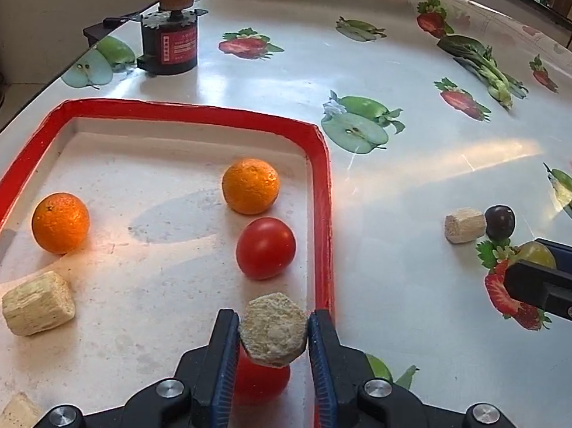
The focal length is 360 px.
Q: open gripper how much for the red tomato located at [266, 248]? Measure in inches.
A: I'd estimate 1.3 inches.
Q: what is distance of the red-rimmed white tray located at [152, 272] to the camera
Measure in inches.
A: It's 7.6 inches away.
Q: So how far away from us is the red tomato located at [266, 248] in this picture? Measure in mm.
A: That's 185 millimetres.
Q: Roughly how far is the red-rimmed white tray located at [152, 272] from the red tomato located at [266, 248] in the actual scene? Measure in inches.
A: I get 2.6 inches.
